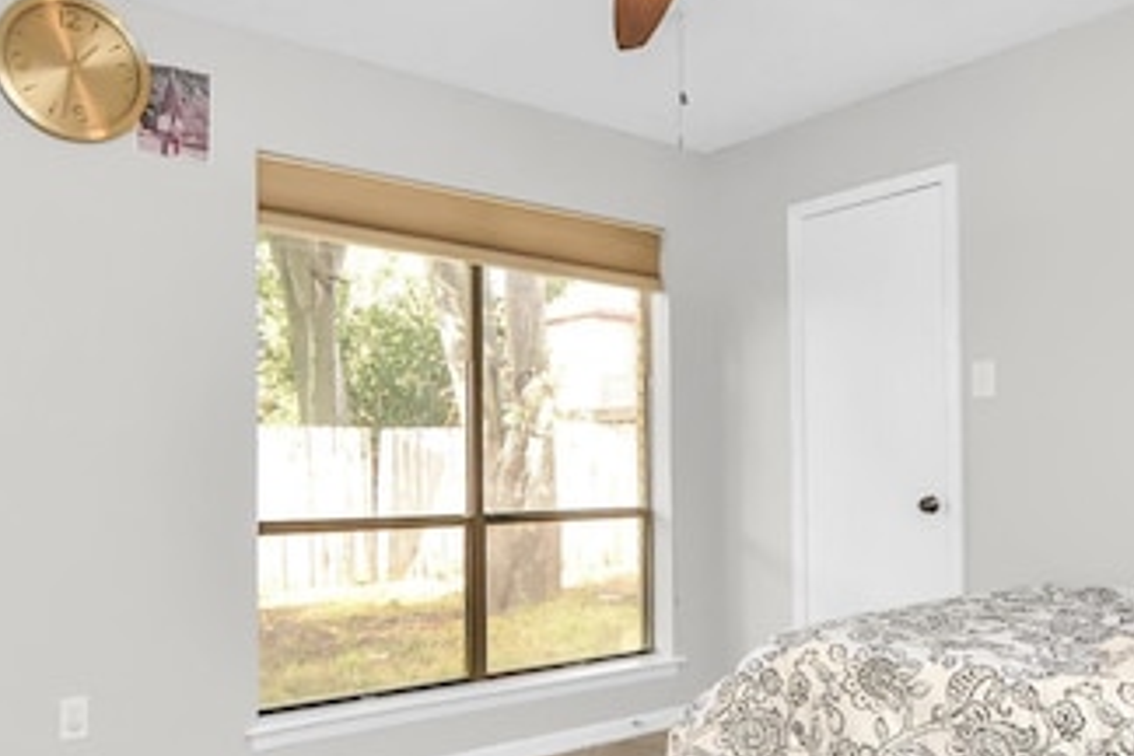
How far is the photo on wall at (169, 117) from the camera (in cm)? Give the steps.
Opposite edges: (173, 65), (173, 157)
Physical size: about 26.9 cm
Size in pixels = 157 - 65 = 92 px
Focal length: about 1040 px
Distance from the camera = focal length * physical size / size in pixels = 1040 * 26.9 / 92 = 304.1 cm
